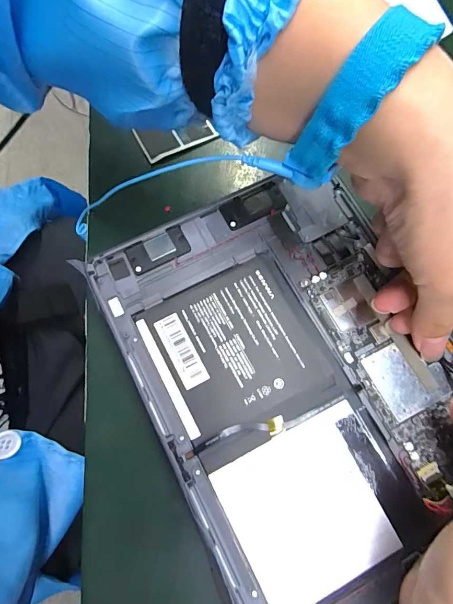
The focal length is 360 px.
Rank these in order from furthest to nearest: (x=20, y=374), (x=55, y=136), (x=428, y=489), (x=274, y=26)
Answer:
(x=55, y=136) > (x=20, y=374) > (x=428, y=489) > (x=274, y=26)

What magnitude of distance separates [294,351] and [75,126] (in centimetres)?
133.2

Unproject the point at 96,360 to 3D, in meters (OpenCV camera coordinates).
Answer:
(-0.084, 0.039, 0.236)

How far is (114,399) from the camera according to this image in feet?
0.741

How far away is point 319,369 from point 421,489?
78 mm

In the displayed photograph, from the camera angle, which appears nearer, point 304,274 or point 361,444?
point 361,444

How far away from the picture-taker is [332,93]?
5.40 inches

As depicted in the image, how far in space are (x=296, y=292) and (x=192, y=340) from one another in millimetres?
68

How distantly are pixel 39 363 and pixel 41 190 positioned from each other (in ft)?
0.688

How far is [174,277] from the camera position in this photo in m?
0.222

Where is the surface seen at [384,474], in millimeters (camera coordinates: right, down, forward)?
(81, 88, 176)

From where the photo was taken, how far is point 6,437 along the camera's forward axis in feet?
0.811

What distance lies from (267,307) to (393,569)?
0.145 meters

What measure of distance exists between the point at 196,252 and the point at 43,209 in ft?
0.974

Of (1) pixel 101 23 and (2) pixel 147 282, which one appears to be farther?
(2) pixel 147 282

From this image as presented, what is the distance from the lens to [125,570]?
0.600 feet

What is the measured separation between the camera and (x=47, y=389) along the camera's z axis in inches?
14.30

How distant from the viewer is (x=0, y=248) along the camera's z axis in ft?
1.256

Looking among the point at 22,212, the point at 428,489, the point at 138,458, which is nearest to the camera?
the point at 428,489

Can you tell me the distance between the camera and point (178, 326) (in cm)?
20.9

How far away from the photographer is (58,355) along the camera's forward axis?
1.261 ft

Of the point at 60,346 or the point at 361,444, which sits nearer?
the point at 361,444

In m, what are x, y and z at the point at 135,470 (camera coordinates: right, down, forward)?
(-0.053, 0.098, 0.202)
